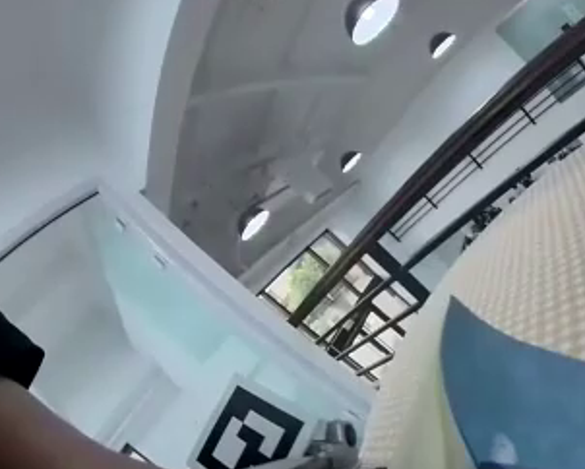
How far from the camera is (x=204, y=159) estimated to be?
470.8cm

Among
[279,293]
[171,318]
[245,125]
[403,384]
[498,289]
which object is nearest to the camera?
[498,289]

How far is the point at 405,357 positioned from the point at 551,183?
51.1 centimetres

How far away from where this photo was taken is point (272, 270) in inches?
233.62

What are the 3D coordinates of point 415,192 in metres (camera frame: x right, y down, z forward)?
(0.425, -0.166, 1.005)

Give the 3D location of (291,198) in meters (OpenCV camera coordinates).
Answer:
(-0.025, -0.643, 5.559)

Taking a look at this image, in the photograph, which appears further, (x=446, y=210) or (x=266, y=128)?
(x=446, y=210)

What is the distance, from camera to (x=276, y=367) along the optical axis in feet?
5.36

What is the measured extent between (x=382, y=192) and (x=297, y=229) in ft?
8.08

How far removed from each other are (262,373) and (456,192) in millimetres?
6371

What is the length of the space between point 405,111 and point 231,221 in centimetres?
447.2

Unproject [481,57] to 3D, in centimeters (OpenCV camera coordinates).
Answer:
(347.2, -398.8, 509.8)

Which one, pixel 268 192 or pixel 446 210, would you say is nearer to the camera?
pixel 268 192

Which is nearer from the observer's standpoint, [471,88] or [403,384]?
[403,384]

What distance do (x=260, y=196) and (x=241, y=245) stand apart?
0.89 metres

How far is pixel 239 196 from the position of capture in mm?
5694

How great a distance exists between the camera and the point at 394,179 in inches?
276.65

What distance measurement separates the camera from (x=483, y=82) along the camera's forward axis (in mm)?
5227

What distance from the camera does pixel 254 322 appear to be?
1.65 metres

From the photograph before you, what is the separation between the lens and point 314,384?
158.1 cm

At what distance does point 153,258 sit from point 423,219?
6531mm

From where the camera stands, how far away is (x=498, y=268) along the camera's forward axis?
16.87 inches

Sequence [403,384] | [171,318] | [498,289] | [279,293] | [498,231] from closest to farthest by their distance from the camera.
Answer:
[498,289]
[403,384]
[498,231]
[171,318]
[279,293]
